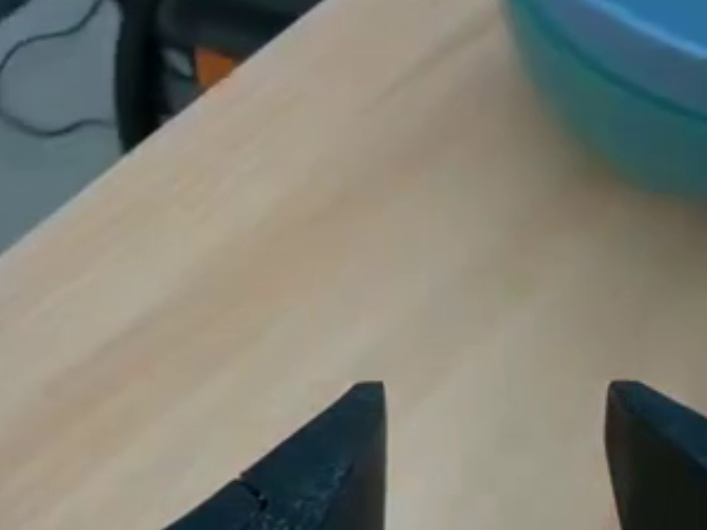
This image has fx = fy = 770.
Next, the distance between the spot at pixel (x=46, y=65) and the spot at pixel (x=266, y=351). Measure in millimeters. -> About 1658 mm.
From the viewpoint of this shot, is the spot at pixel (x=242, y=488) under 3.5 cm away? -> Nope.
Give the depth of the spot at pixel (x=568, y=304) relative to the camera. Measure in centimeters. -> About 23.1 cm.
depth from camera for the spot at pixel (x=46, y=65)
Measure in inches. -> About 67.1 in.
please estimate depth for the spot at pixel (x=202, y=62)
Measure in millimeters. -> About 964 mm.
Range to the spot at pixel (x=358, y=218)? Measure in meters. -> About 0.253 m.
